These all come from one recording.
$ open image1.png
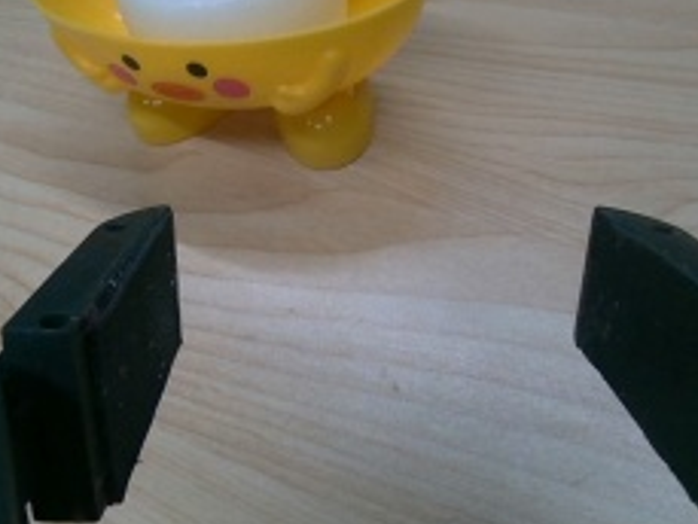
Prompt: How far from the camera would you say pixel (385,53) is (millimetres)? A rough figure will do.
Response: 175

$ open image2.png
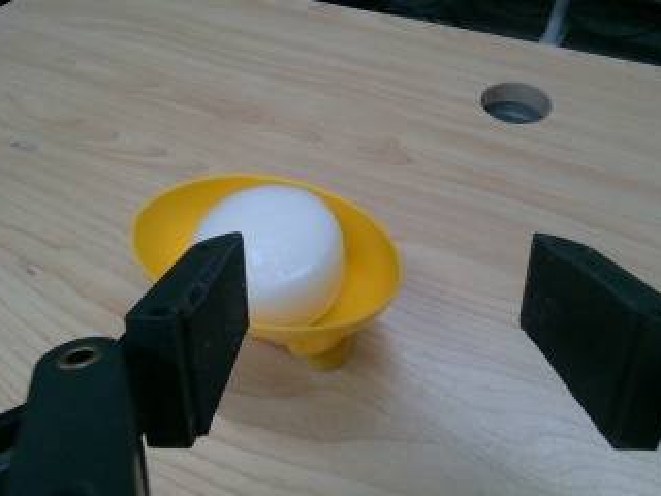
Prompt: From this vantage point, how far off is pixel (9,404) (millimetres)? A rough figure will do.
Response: 223

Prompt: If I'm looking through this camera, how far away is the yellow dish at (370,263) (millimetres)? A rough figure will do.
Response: 200

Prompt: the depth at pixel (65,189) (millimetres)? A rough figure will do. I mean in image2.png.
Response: 315

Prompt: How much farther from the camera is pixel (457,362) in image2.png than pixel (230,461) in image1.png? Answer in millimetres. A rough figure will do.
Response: 52

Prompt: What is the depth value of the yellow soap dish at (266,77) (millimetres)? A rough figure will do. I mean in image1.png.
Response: 168

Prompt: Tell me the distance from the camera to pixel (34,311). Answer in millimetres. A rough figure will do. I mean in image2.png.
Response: 255

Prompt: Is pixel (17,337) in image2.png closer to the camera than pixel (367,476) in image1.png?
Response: No

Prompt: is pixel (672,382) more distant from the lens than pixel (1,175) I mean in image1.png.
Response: No

